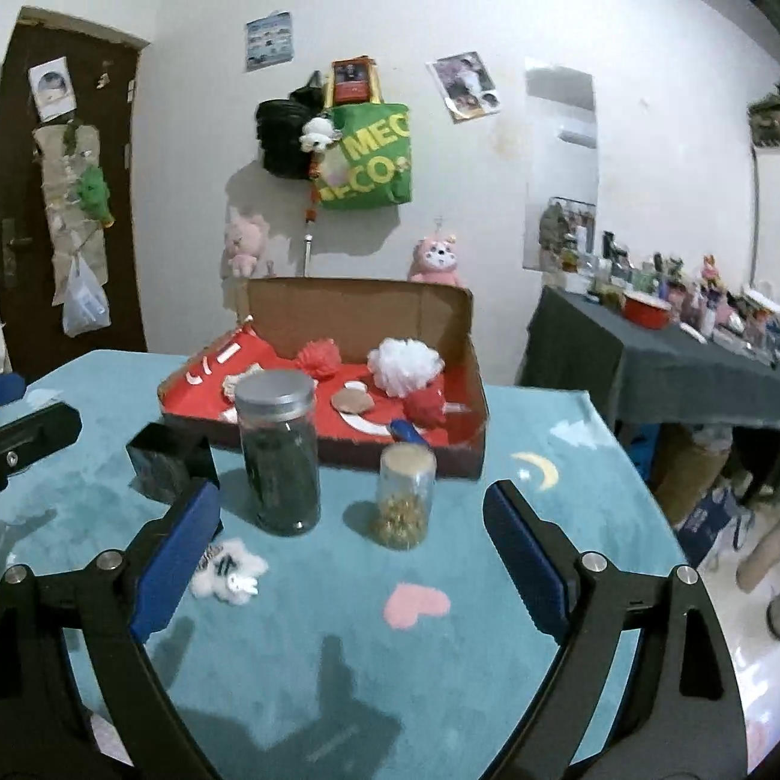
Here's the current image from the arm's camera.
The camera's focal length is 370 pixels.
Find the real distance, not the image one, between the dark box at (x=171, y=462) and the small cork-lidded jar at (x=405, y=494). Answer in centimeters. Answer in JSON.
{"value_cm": 18.8}
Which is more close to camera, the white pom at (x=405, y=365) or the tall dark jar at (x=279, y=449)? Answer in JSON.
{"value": "tall dark jar"}
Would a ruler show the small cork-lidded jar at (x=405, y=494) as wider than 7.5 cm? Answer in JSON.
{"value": false}
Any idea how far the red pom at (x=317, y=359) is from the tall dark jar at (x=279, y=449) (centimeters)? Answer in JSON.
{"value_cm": 27.9}
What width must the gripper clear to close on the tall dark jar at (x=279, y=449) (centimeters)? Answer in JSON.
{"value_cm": 5.4}
